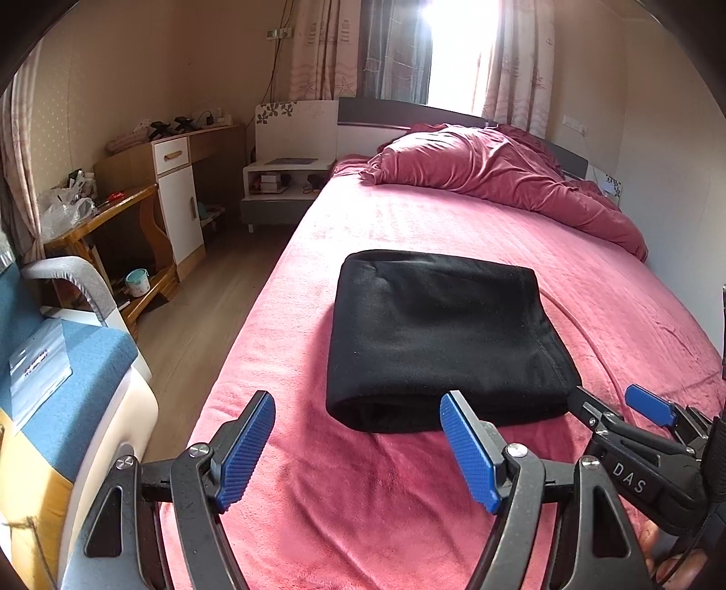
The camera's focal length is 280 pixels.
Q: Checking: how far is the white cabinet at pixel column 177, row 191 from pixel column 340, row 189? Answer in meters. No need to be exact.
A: They're about 0.85 m apart.
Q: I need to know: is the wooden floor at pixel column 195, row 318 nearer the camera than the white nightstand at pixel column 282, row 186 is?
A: yes
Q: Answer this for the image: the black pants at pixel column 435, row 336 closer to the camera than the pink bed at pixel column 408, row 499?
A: no
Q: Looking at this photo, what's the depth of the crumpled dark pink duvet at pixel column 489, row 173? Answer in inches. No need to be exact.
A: Depth: 38 in.
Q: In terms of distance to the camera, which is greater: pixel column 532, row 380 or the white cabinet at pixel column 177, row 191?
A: the white cabinet at pixel column 177, row 191
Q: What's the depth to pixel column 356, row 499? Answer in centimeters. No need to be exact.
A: 21 cm from the camera.
